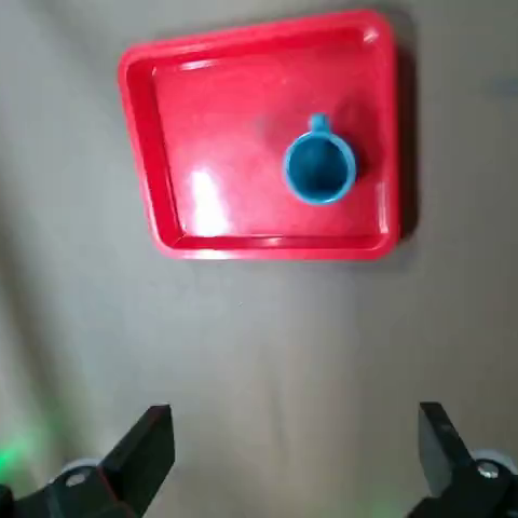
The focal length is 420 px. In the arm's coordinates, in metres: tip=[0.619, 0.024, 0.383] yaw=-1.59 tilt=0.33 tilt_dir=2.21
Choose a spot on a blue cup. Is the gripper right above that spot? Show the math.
Blue cup: pixel (318, 159)
Going straight down, the gripper lands at: (394, 217)
Gap right in the image ≈ -0.093 m
Gap up in the image ≈ 0.061 m
Image right, in the arm's axes = (cos(yaw), sin(yaw)) = (cos(-1.59), sin(-1.59)) = (-0.019, -1.000)
Image up, in the arm's axes = (-sin(yaw), cos(yaw)) = (1.000, -0.019)
Move = gap right × image right + gap up × image up = -0.093 × (-0.019, -1.000) + 0.061 × (1.000, -0.019) = (0.063, 0.092) m
Target = tip + move = (0.619, 0.024) + (0.063, 0.092) = (0.682, 0.116) m
Distance to move = √(0.063² + 0.092²) = 0.112 m
Lined up (within 0.02 m)? 0.112 ≥ 0.02, so no
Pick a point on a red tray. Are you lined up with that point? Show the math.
Red tray: pixel (218, 103)
Going straight down, the gripper lands at: (394, 217)
Gap right in the image ≈ -0.222 m
Gap up in the image ≈ 0.127 m
Image right, in the arm's axes = (cos(yaw), sin(yaw)) = (cos(-1.59), sin(-1.59)) = (-0.019, -1.000)
Image up, in the arm's axes = (-sin(yaw), cos(yaw)) = (1.000, -0.019)
Move = gap right × image right + gap up × image up = -0.222 × (-0.019, -1.000) + 0.127 × (1.000, -0.019) = (0.131, 0.220) m
Target = tip + move = (0.619, 0.024) + (0.131, 0.220) = (0.750, 0.244) m
Distance to move = √(0.131² + 0.220²) = 0.256 m
Lined up (within 0.02 m)? 0.256 ≥ 0.02, so no
